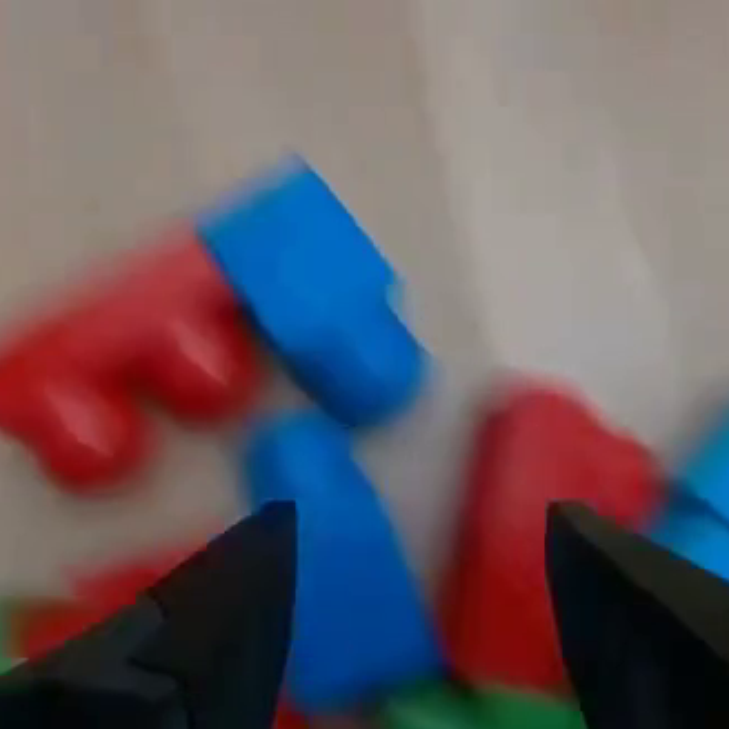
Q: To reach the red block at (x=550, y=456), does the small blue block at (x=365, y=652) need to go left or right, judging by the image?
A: right
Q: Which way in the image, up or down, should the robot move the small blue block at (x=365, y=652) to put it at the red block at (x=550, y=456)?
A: up
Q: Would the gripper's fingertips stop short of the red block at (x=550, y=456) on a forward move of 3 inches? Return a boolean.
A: false
